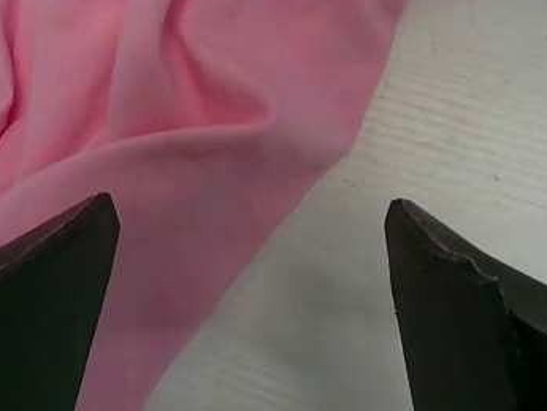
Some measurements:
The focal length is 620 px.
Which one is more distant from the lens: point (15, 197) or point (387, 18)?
Point (387, 18)
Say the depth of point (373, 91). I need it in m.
0.195 meters
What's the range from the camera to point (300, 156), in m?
0.182 meters
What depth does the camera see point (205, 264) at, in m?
0.194 meters
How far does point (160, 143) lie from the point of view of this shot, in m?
0.162 meters
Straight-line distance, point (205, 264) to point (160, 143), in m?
0.047 meters
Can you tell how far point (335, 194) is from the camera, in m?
0.203 meters
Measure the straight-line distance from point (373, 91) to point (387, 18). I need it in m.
0.023 meters
